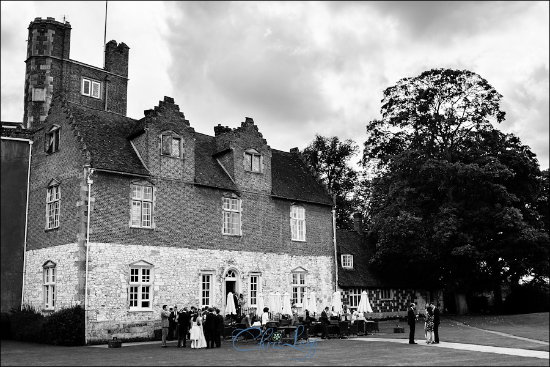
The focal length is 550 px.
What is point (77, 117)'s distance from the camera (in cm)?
2878

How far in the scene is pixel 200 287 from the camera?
2948 centimetres

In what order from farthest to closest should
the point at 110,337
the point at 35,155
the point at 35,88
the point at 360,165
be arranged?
the point at 360,165 → the point at 35,88 → the point at 35,155 → the point at 110,337

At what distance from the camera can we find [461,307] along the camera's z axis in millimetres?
43656

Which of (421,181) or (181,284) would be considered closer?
(181,284)

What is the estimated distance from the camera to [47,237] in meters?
28.2

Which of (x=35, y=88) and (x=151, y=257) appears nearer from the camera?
(x=151, y=257)

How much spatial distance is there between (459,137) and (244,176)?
19630mm

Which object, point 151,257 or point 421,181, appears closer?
point 151,257

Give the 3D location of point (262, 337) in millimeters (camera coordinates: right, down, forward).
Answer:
(-564, 6916, 24625)

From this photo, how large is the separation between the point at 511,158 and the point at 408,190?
26.3 feet

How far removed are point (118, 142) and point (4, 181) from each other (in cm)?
688

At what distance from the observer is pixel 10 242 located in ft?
96.7

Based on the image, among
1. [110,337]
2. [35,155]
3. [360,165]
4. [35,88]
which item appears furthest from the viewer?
[360,165]

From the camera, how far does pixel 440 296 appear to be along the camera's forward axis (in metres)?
45.8

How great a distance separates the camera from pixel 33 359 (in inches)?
738

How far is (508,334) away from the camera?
28.1 meters

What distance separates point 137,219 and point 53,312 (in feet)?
19.7

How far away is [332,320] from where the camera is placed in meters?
28.6

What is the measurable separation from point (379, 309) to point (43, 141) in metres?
26.2

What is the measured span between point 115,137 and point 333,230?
16.1 m

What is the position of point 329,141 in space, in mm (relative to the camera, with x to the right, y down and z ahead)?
(6035, -4619, 60375)

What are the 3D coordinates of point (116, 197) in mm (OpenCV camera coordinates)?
(-7825, 678, 27000)
